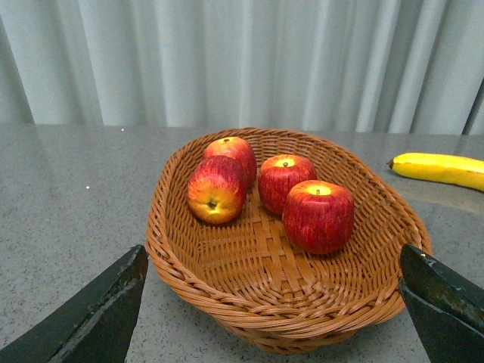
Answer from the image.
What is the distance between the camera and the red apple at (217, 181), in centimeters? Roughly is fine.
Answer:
Roughly 31 centimeters.
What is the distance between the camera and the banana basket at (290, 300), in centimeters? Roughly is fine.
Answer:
Roughly 26 centimeters.
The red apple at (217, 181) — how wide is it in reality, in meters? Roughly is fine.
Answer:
Roughly 0.06 meters.
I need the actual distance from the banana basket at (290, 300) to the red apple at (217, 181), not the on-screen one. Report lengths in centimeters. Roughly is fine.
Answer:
Roughly 13 centimeters.
